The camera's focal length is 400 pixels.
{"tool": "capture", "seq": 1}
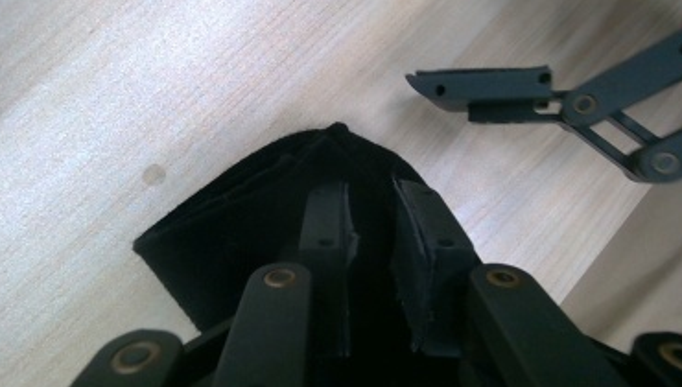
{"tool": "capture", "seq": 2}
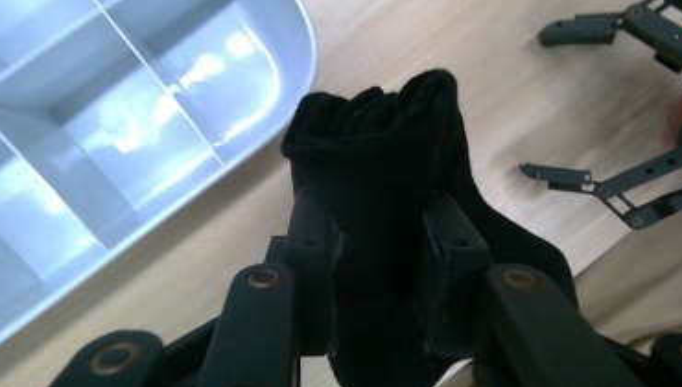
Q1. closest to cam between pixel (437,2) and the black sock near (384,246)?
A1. the black sock near (384,246)

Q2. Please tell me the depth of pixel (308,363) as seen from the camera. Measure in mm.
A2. roughly 254 millimeters

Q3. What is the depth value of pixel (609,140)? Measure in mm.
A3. roughly 280 millimeters

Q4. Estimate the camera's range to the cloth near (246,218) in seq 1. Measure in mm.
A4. roughly 93 millimeters

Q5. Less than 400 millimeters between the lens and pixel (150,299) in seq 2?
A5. yes

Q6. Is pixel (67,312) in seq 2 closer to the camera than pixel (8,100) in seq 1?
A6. no

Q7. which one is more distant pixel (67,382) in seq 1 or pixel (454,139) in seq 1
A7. pixel (454,139) in seq 1

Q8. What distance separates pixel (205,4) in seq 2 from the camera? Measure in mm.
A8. roughly 206 millimeters

